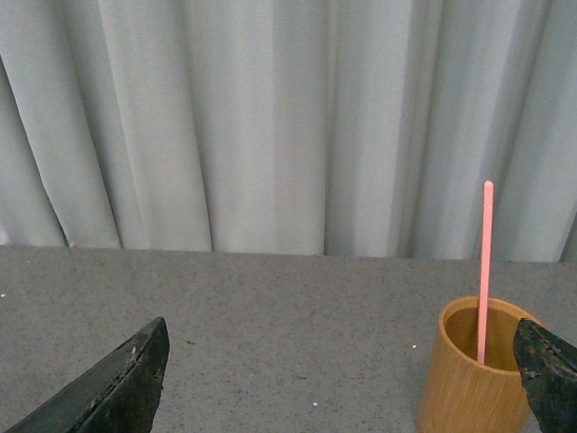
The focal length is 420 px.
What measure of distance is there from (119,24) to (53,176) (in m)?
0.231

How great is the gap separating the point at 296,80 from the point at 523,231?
39.6cm

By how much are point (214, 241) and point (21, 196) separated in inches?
11.21

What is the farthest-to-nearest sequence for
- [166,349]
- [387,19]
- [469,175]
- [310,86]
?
[469,175]
[310,86]
[387,19]
[166,349]

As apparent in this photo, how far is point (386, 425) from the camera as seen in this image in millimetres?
377

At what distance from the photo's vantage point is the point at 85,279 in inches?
22.78

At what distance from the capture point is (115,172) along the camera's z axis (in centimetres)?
60.7

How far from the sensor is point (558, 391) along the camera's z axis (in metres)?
0.081

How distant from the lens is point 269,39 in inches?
19.22

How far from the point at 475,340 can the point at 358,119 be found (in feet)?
1.044

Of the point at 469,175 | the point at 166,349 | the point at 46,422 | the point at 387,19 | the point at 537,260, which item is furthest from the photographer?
the point at 537,260

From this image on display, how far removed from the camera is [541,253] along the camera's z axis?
1.989 feet

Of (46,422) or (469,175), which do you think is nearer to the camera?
(46,422)

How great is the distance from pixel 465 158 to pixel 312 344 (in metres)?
0.319

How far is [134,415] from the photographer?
0.082m

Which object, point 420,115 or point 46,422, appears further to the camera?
point 420,115

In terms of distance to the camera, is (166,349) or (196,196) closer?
(166,349)

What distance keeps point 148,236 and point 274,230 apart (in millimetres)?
192

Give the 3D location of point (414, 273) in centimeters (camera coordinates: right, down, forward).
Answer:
(17.8, 8.0, 58.7)

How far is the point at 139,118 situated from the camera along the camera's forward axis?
53.7 centimetres

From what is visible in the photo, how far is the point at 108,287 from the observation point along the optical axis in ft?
1.843

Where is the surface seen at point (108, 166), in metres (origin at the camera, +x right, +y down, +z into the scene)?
(-0.257, -0.071, 0.605)

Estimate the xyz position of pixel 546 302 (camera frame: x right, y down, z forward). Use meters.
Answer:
(0.333, 0.111, 0.525)
